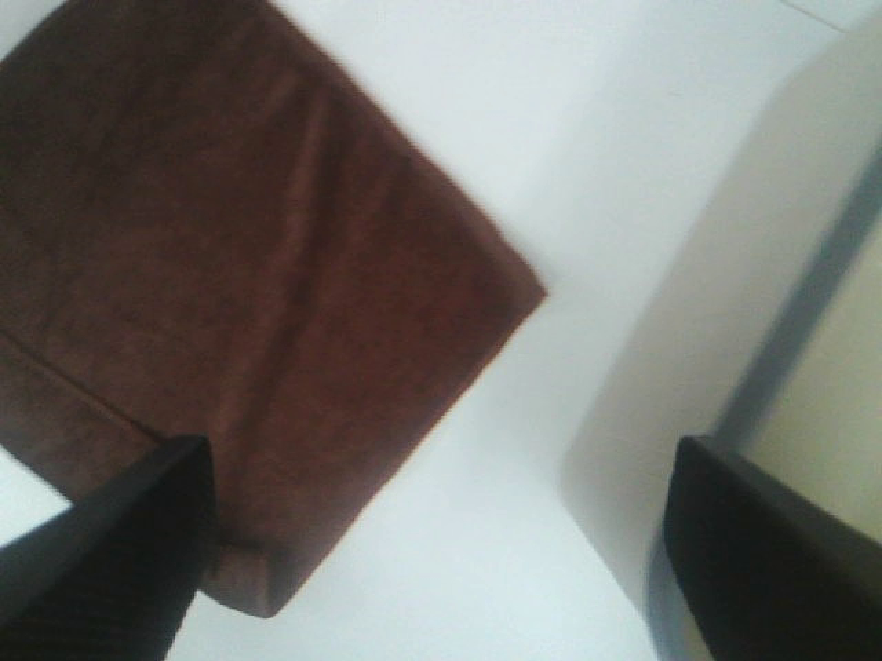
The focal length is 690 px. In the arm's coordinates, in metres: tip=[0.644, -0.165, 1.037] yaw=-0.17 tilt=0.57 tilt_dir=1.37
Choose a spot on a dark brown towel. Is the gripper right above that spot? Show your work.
Dark brown towel: at (240, 265)
Spot straight below the gripper: (419, 460)
Offset right in the picture ~ -0.097 m
Offset up in the picture ~ 0.102 m
Picture right, in the arm's axes = (cos(yaw), sin(yaw)) = (cos(-0.17), sin(-0.17)) = (0.986, -0.169)
Picture up, in the arm's axes = (-sin(yaw), cos(yaw)) = (0.169, 0.986)
Move = offset right * picture right + offset up * picture up = -0.097 * (0.986, -0.169) + 0.102 * (0.169, 0.986) = (-0.078, 0.117) m
New position = tip + move = (0.644, -0.165) + (-0.078, 0.117) = (0.566, -0.048) m
Distance to move = sqrt((-0.078)**2 + 0.117**2) = 0.141 m
Lined up (within 0.02 m)? 0.141 >= 0.02, so no
